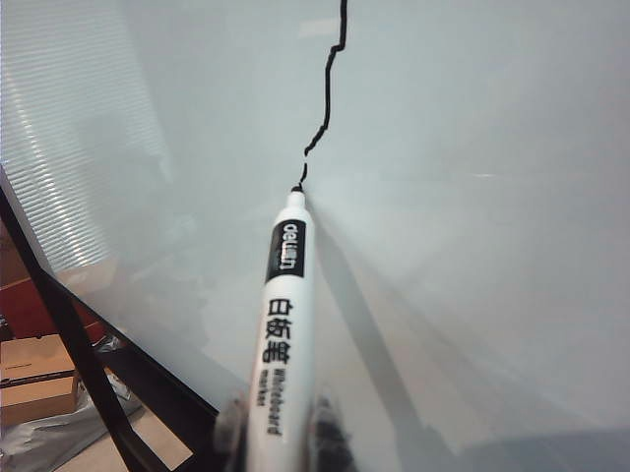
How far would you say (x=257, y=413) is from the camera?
0.283 feet

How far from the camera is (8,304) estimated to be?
143.7 cm

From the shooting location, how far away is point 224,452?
78 mm

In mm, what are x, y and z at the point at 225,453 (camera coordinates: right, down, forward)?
(-16, 38, 78)

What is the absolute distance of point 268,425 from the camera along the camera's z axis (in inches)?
3.32

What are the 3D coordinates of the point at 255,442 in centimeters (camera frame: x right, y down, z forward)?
(-1.2, 3.7, 8.1)

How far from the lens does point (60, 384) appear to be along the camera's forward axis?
129.6 cm

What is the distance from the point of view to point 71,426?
129.2 centimetres

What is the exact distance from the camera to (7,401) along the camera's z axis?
1240 mm

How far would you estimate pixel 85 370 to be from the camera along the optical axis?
0.90 m

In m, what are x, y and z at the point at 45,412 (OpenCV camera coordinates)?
(-0.774, 0.502, 1.264)

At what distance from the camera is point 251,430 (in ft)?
0.27
